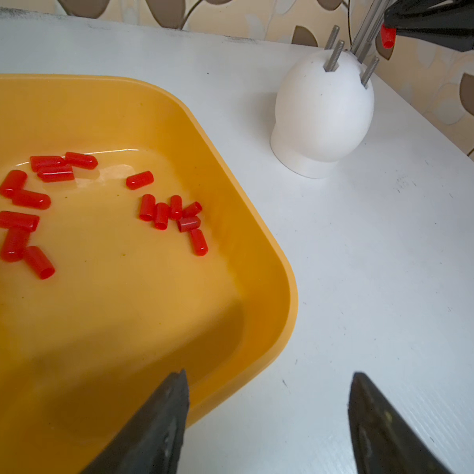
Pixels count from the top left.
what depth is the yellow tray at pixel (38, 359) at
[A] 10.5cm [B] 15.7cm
[B] 15.7cm
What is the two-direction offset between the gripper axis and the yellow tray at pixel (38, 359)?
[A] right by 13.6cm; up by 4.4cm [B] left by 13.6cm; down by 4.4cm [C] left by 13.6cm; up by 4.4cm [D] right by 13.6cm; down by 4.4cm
[B] left by 13.6cm; down by 4.4cm
